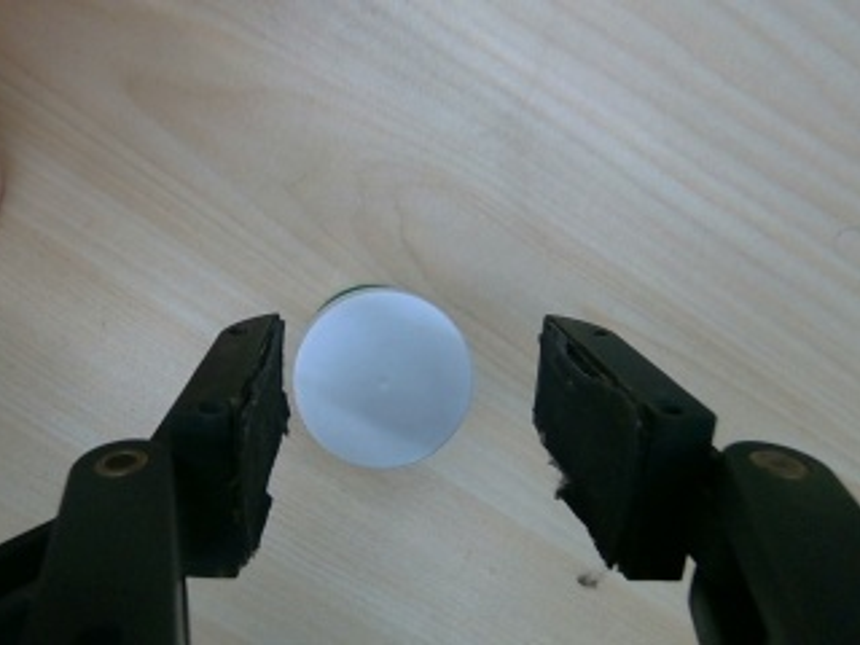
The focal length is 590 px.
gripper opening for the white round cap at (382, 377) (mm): 39
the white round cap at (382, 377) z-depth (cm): 12.9
